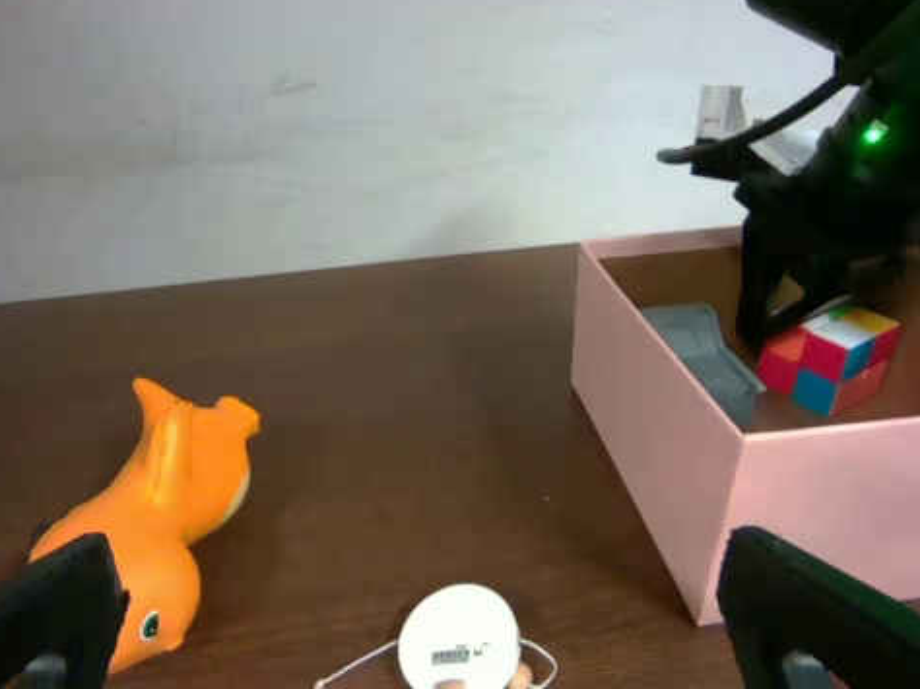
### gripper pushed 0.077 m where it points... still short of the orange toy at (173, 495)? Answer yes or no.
Yes.

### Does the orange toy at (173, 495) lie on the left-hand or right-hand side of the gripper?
For the orange toy at (173, 495), it's left.

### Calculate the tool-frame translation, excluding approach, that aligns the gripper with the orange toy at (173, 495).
Shift 0.112 m to the left and 0.112 m down.

